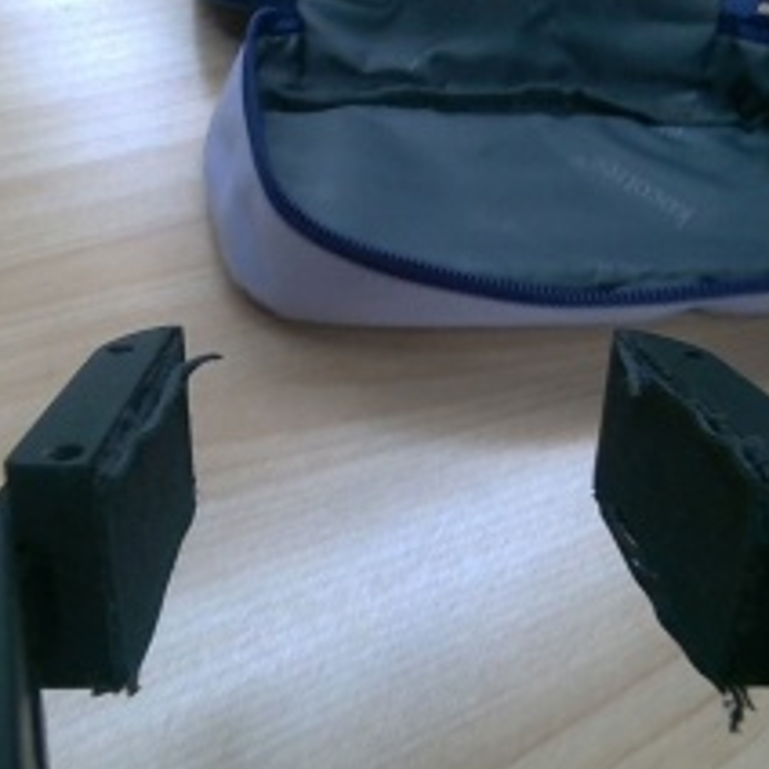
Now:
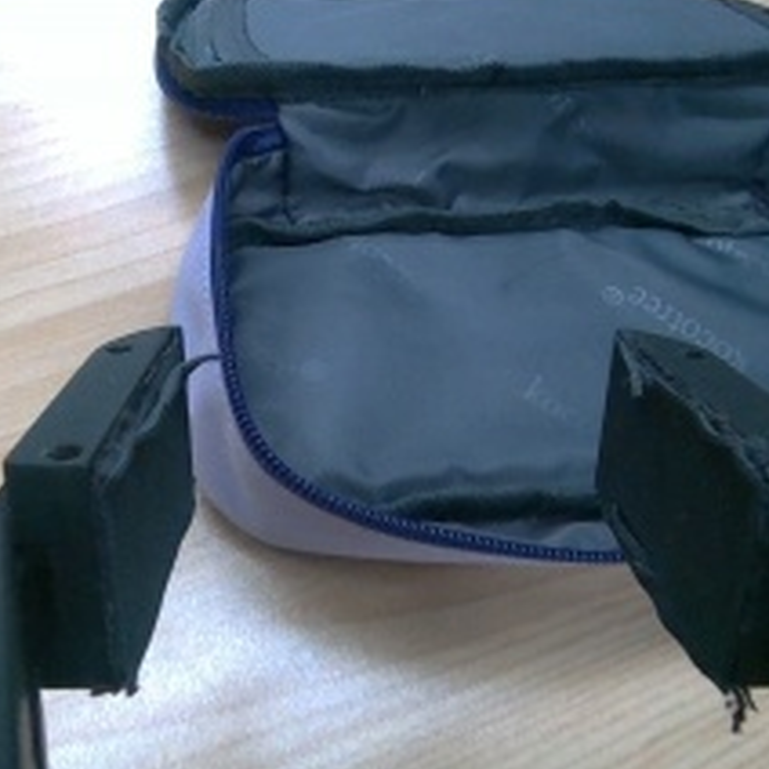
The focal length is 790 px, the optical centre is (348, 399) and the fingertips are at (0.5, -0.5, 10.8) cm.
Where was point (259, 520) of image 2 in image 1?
[277, 288]
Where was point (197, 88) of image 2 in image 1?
out of view
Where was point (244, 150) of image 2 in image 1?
[266, 28]
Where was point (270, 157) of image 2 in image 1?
[288, 38]
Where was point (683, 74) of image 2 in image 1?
out of view
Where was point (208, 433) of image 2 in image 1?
[238, 220]
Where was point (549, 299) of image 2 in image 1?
[525, 163]
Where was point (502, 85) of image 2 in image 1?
out of view
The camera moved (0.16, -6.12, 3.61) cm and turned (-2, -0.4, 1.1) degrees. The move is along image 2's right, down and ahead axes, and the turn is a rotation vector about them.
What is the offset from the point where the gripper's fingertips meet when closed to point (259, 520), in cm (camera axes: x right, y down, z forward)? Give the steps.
In image 1: (277, 288)
Lens distortion: small
Without the rotation = (277, 288) rotated by (2, 0.4, -1.1) degrees = (280, 261)
Shift in y = 261 - 520 = -259 px
Pixels from centre = 261 - 399 = -138 px
Depth = (focal length · move down - pixels from centre · move ahead) / shift = (790 · (-6.12) - (-138) · 3.61) / (-259) = (-4834.8 - (-498.18)) / (-259) = -4336.62 / (-259) = 16.7 cm
Right of the camera = (x - centre x) · depth / focal length = (259 - 348) · 16.7 / 790 = -1.9 cm
Down from the camera = (y - centre y) · depth / focal length = (520 - 399) · 16.7 / 790 = 2.6 cm
Offset = (right, down, depth) - fingertips = (-1.9, 2.6, 16.7) - (0.5, -0.5, 10.8) = (-2.4, 3.1, 5.9) cm
Is that point where the fingertips would close? no
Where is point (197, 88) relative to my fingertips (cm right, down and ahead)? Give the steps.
In image 1: out of view, so can't triangulate
Depth by eye ≈ 22.2 cm
Right of the camera = (x - centre x) · depth / focal length = (197 - 348) · 22.2 / 790 = -4.2 cm
Down from the camera = (y - centre y) · depth / focal length = (88 - 399) · 22.2 / 790 = -8.7 cm
Offset = (right, down, depth) - fingertips = (-4.2, -8.7, 22.2) - (0.5, -0.5, 10.8) = (-4.7, -8.2, 11.4) cm
Is that point where the fingertips would close? no
